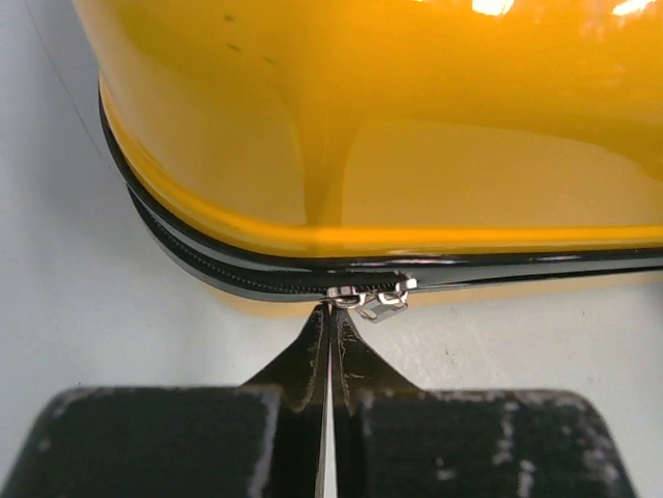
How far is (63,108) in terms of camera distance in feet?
0.90

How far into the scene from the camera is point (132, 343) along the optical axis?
24.1cm

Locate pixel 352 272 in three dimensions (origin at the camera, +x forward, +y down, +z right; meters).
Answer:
(0.145, 0.006, 0.007)

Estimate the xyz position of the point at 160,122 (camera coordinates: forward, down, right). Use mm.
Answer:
(97, -33, -42)

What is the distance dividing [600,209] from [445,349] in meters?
0.16

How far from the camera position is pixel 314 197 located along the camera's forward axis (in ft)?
0.37

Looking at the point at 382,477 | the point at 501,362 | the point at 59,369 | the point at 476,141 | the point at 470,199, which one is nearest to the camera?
the point at 382,477

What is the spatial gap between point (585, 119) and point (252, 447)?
99 millimetres

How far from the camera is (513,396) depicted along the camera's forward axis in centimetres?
3.2

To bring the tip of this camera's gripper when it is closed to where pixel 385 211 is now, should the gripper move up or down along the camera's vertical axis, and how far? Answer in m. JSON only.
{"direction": "up", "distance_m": 0.032}

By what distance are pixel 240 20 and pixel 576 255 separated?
145mm

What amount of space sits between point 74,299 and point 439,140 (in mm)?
241

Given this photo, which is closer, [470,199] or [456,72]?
[456,72]

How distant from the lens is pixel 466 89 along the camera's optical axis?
83 mm

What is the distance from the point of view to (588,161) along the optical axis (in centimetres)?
10.6

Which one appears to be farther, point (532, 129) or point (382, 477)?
point (532, 129)

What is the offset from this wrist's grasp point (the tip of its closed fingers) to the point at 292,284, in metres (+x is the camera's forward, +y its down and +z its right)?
(0.000, -0.007, -0.014)

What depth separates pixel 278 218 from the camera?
0.12 metres

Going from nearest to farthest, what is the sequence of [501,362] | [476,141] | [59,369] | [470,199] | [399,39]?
[399,39] → [476,141] → [470,199] → [59,369] → [501,362]

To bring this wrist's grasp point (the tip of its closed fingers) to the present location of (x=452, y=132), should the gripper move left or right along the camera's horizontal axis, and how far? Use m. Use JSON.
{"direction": "right", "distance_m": 0.029}

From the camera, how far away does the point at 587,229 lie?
0.475ft

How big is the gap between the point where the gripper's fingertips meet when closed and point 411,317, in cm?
13.9

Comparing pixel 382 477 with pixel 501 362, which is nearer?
pixel 382 477

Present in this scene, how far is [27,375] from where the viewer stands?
227 mm

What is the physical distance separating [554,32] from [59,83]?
1.053ft

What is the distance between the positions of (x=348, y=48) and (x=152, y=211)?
0.09 m

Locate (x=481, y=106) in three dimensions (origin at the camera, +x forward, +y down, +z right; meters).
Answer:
(0.086, -0.032, 0.032)
